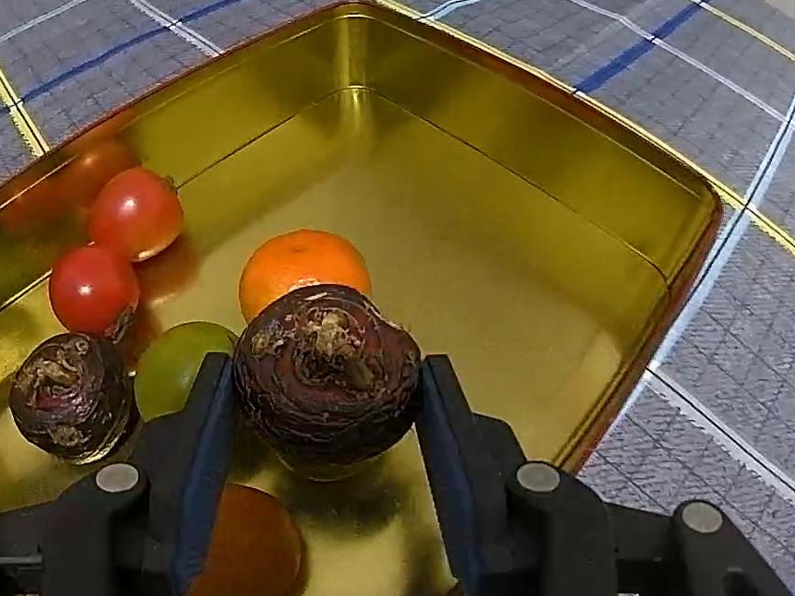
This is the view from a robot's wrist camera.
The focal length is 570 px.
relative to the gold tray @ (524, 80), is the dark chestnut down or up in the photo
down

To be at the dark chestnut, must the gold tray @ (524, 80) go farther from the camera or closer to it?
closer

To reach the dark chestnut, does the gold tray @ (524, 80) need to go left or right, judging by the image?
left

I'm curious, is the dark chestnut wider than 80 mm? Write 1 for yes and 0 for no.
0

